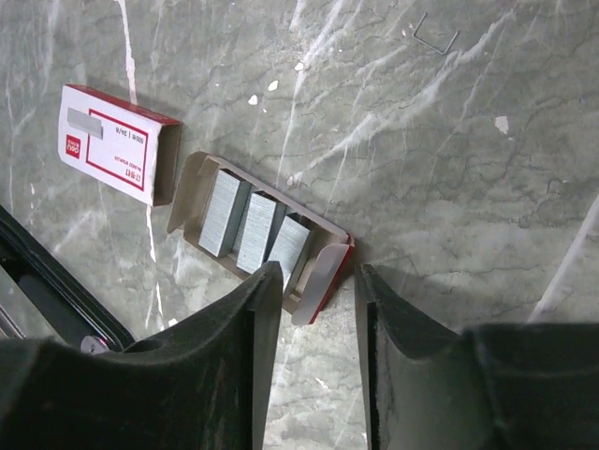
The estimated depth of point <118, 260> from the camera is 22.8 centimetres.
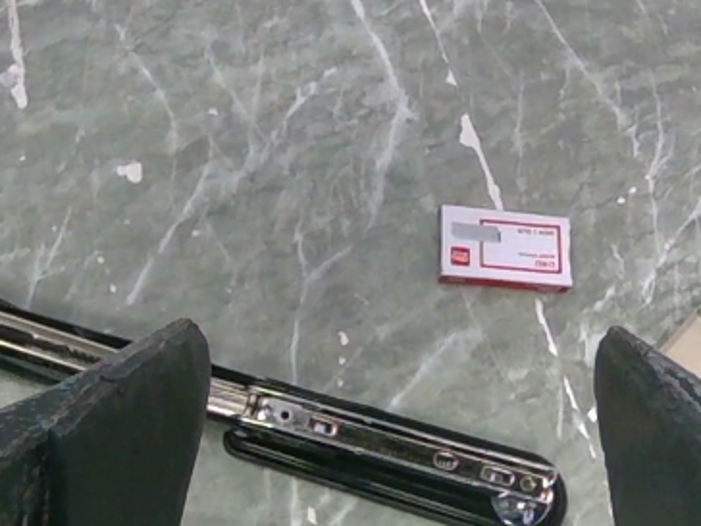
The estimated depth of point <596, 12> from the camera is 49.7 centimetres.
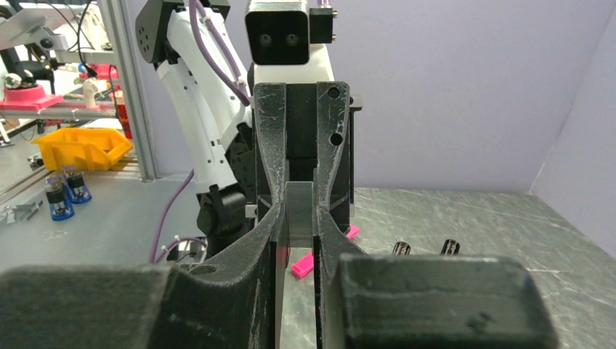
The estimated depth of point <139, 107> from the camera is 71.6 centimetres.
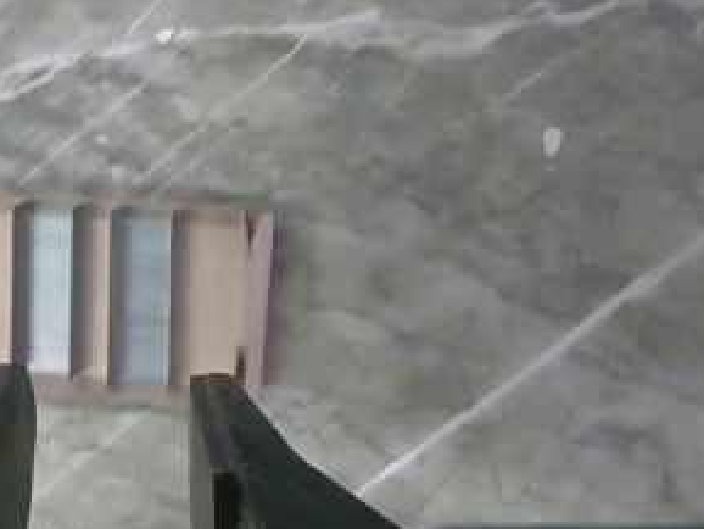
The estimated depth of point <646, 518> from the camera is 23.1 centimetres.
